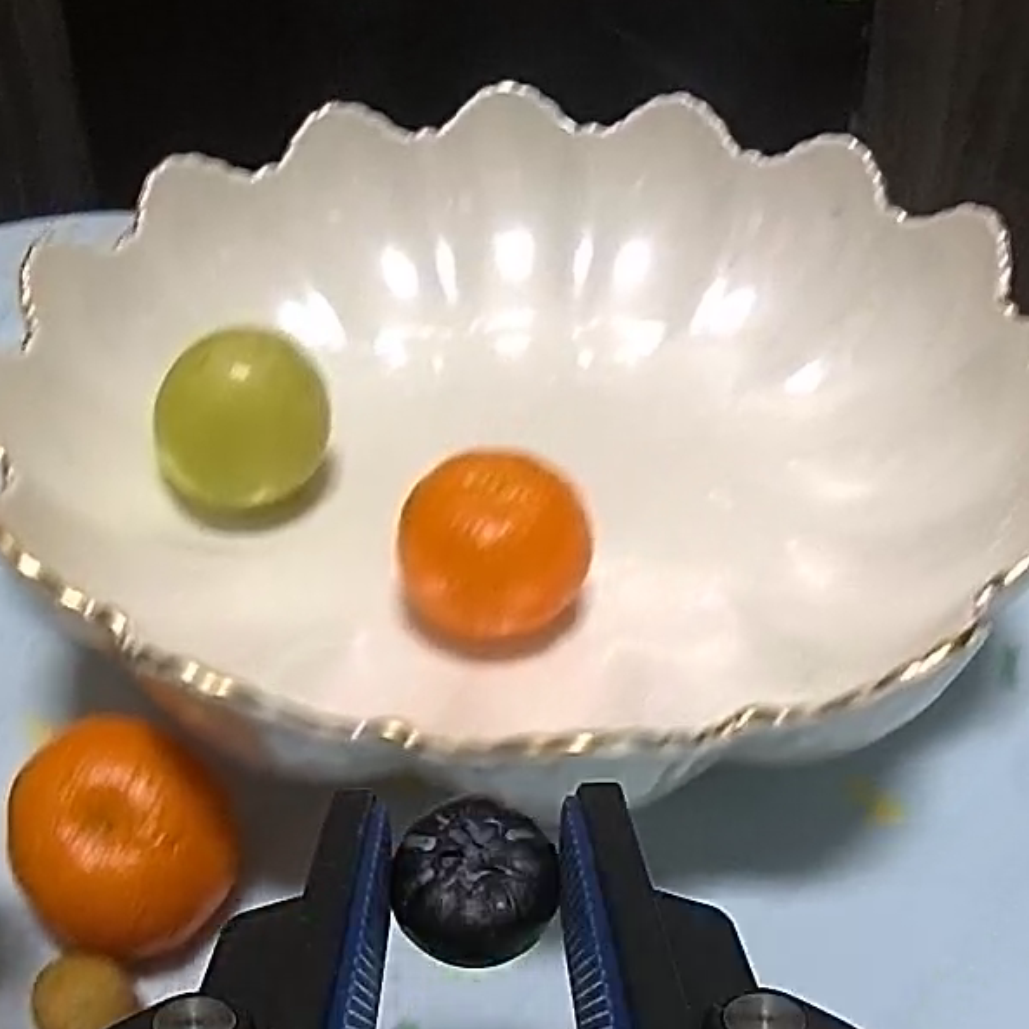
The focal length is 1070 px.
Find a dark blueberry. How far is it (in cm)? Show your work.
Position in the image: (474, 882)
Edges: (448, 963), (501, 803)
Apparent size = sqrt((501 - 448)**2 + (963 - 803)**2) = 169 px
True size ~ 2.0 cm
Depth = focal length * true size / apparent size = 1070 * 2.0 / 169 = 12.7 cm
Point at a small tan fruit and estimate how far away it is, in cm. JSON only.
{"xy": [85, 991], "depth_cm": 17.3}
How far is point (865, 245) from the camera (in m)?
0.312
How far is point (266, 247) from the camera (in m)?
0.340
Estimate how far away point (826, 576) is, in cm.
26.0
